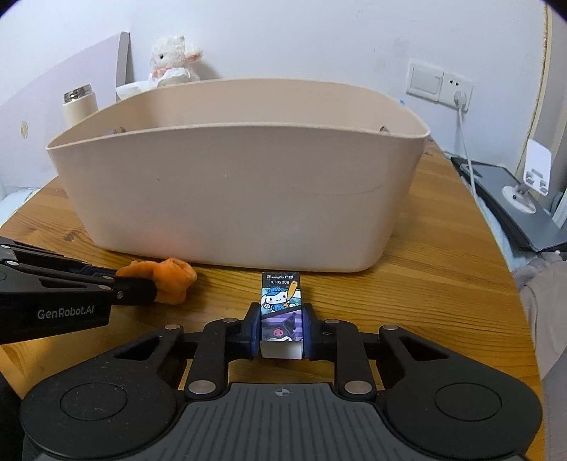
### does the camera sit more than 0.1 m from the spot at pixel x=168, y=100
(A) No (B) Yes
B

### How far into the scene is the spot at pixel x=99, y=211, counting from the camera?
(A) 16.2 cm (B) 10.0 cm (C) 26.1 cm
A

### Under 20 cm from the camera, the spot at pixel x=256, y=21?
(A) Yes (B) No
B

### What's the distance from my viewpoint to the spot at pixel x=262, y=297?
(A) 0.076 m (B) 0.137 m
B

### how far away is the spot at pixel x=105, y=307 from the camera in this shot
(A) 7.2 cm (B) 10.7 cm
B

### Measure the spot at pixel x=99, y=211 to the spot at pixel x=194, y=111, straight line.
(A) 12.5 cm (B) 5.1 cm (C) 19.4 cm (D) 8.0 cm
C

